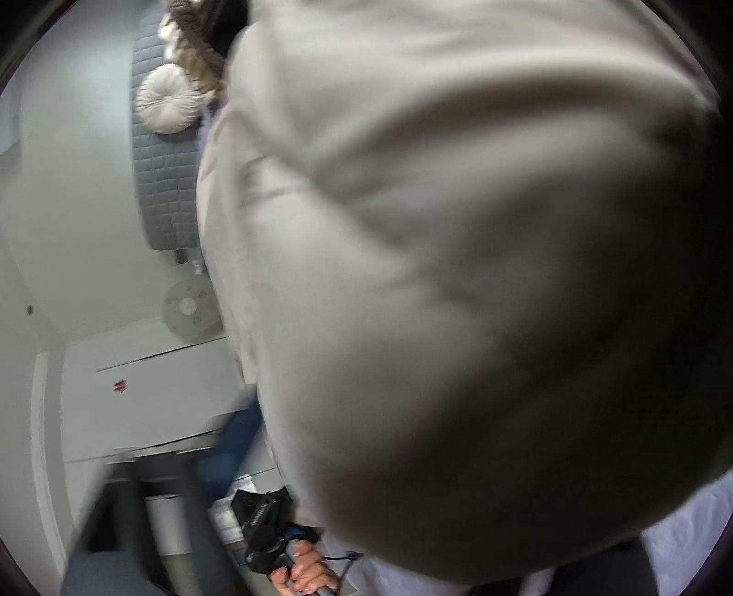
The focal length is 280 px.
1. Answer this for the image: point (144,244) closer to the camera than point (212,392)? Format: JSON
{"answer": true}
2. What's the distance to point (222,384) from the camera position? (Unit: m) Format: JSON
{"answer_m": 1.90}
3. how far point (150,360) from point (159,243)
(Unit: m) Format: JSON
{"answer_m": 0.99}
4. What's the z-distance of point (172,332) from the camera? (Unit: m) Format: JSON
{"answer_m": 1.86}
